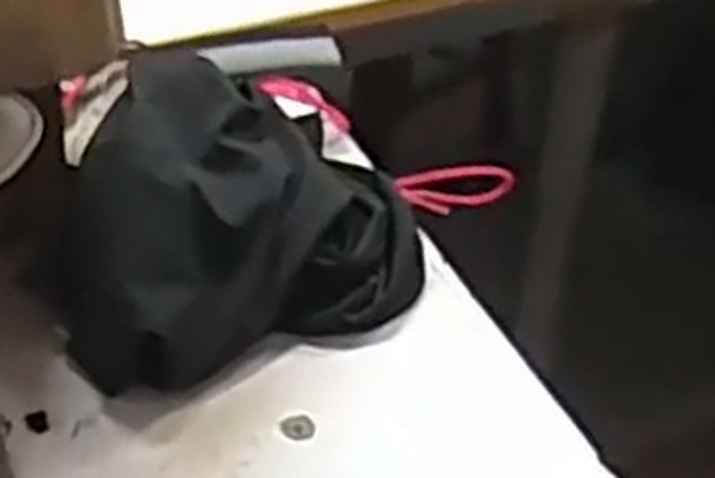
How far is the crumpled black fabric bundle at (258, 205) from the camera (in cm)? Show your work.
Opposite edges: (51, 252), (423, 252)
Physical span ≈ 19.3 cm
Apparent span = 423 − 51 = 372 px
Focal length ≈ 1340 px
Distance = focal length × physical span ÷ apparent span = 1340 × 19.3 ÷ 372 = 69.5 cm
